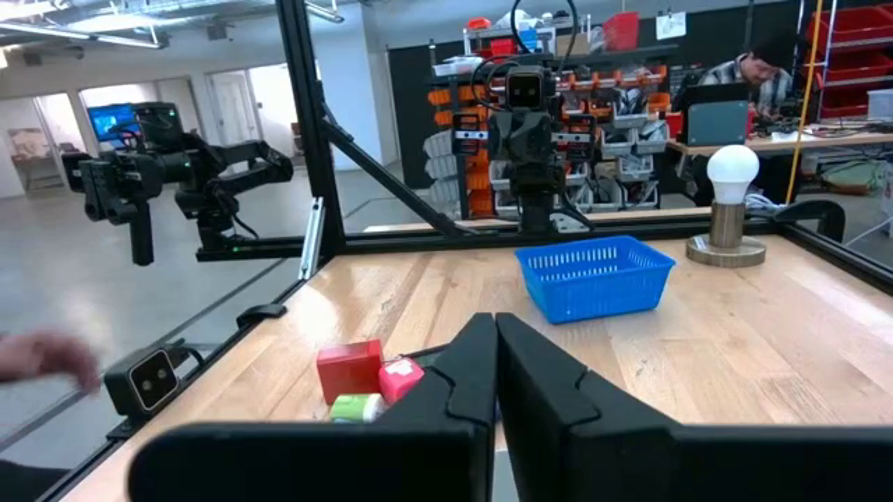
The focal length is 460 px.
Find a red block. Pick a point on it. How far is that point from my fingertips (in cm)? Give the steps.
Where the fingertips would meet: at (492, 330), depth ~ 10.9 cm
Red block: at (349, 363), depth ~ 38.5 cm
Ahead = object depth - fingertip depth = 38.5 - 10.9 = 27.6 cm
Right of the fingertips ~ -9.5 cm
Down from the fingertips ~ 7.5 cm
Distance = sqrt(ahead**2 + right**2 + down**2) = sqrt(27.6**2 + (-9.5)**2 + 7.5**2) = 30.1 cm
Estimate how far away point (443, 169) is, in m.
2.830
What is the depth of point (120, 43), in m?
4.149
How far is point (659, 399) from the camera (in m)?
0.366
